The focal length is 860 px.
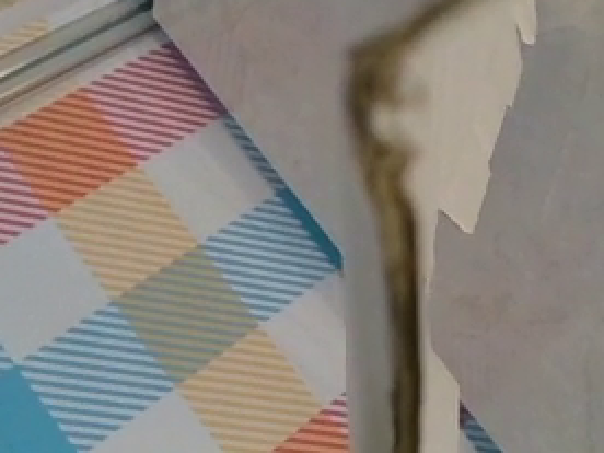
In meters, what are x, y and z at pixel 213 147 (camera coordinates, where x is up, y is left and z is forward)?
(0.071, 0.078, 0.778)

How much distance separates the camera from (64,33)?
0.74m

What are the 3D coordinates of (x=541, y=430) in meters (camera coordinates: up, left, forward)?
(-0.144, -0.170, 0.602)

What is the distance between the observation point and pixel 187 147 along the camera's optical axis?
0.77 m

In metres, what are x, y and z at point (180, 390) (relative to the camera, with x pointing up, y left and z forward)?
(-0.132, 0.096, 0.698)

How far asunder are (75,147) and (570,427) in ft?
1.51

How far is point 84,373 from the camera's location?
0.68 metres

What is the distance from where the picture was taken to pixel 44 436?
26.04 inches

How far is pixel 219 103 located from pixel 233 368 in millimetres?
244

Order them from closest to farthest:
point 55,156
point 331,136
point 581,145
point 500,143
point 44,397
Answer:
point 581,145 → point 500,143 → point 331,136 → point 44,397 → point 55,156

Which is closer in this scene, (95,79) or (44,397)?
(44,397)

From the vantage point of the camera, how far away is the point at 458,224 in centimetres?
51.2

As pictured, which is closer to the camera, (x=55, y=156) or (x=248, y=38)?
(x=248, y=38)

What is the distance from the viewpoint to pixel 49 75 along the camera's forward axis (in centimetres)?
74.6

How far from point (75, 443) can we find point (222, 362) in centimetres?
12.9

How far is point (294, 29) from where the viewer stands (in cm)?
57.3

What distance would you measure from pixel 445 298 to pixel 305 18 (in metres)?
0.22

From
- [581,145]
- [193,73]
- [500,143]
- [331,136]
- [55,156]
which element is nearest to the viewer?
[581,145]

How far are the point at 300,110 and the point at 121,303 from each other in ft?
0.73

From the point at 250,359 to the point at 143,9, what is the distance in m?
0.32

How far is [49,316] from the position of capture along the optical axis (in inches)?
27.30

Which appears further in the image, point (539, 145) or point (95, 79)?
point (95, 79)

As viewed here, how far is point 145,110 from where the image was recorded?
77.3 centimetres
